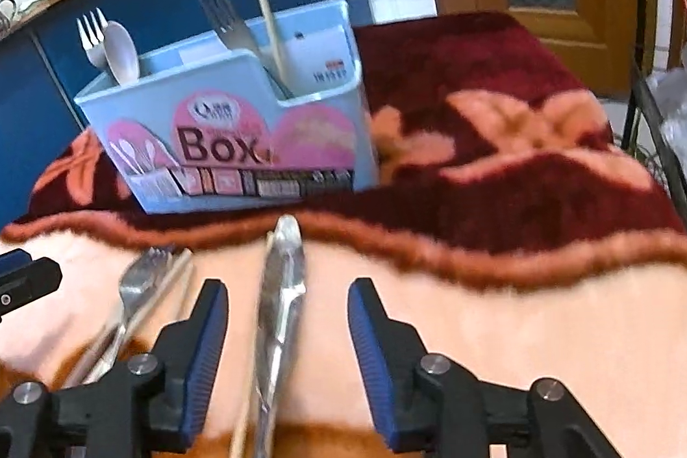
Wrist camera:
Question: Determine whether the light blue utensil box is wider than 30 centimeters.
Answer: nope

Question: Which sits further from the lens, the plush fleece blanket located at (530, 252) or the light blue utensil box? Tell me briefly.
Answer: The light blue utensil box, by depth.

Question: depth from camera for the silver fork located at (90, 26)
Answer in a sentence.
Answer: Its depth is about 28.4 centimeters.

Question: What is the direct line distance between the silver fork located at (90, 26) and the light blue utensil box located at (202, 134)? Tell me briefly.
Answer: Best guess: 15.8 centimeters.

